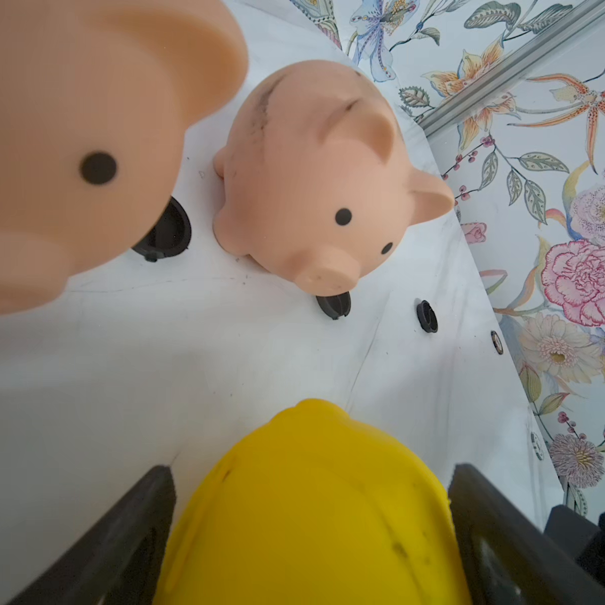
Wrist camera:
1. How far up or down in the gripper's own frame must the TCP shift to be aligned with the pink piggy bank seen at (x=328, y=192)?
up 5.9 cm
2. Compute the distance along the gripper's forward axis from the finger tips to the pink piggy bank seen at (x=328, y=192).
8.6 cm
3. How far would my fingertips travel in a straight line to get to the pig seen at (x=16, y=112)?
10.1 cm
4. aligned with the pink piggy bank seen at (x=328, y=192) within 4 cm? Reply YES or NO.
NO
